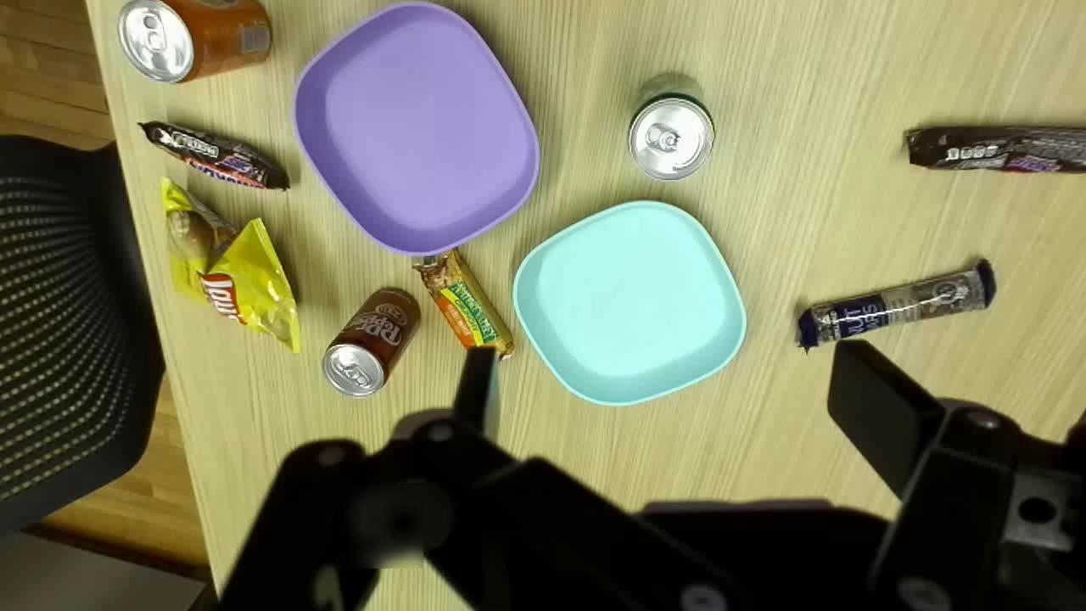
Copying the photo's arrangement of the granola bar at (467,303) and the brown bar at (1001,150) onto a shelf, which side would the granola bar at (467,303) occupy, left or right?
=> Left
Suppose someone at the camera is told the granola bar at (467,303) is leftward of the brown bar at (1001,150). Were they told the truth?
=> Yes
